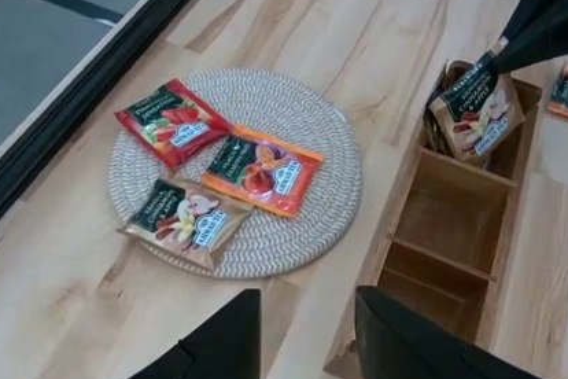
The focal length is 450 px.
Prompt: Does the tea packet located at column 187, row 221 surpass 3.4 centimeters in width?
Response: yes

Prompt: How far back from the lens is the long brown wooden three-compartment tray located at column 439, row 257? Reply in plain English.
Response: The long brown wooden three-compartment tray located at column 439, row 257 sits 27.4 centimeters from the camera.

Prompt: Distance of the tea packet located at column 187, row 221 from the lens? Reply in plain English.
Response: The distance between the lens and the tea packet located at column 187, row 221 is 31.5 centimeters.

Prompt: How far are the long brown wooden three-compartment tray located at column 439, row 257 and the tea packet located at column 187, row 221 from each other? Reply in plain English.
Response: The estimated distance from the tea packet located at column 187, row 221 to the long brown wooden three-compartment tray located at column 439, row 257 is 17.0 centimeters.

